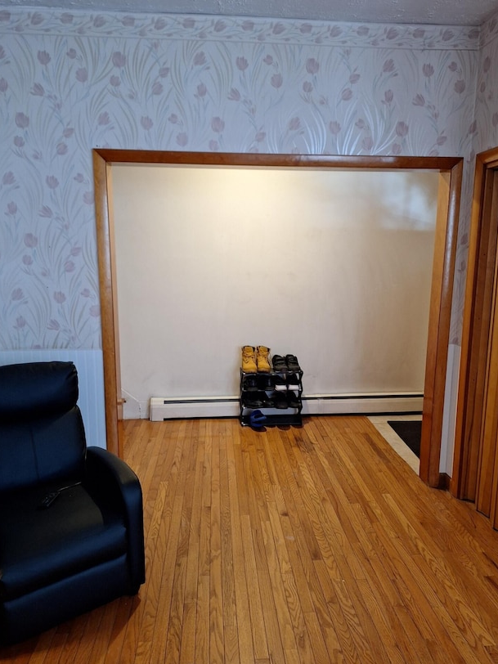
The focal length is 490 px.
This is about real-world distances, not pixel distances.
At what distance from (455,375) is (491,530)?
86 cm

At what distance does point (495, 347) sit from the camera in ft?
8.64

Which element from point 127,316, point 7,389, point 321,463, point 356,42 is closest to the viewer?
point 7,389

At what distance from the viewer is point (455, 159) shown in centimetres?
274

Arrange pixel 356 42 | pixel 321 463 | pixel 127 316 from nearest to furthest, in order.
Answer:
pixel 356 42 < pixel 321 463 < pixel 127 316

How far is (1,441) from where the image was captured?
2.21 m

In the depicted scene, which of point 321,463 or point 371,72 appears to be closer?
point 371,72

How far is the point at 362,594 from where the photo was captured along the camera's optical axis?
2131 millimetres

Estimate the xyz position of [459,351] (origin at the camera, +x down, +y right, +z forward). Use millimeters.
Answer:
(113, 1237, 2875)

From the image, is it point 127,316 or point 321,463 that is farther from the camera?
point 127,316

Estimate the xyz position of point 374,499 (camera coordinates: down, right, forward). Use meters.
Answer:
(0.99, 0.74, 2.91)

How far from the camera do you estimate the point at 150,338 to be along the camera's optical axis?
160 inches

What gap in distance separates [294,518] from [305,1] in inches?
104

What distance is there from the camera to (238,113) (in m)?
2.62

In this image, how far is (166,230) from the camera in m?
3.93

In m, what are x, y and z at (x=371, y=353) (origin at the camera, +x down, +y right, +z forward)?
(0.19, 1.07, 4.26)

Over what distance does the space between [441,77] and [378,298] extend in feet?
6.12

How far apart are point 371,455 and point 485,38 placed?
8.60 ft

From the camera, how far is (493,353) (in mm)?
2656

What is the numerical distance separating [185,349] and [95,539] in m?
2.33

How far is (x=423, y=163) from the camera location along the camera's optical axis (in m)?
2.75

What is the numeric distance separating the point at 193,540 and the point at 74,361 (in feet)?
3.81

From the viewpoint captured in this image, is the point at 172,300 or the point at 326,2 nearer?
the point at 326,2
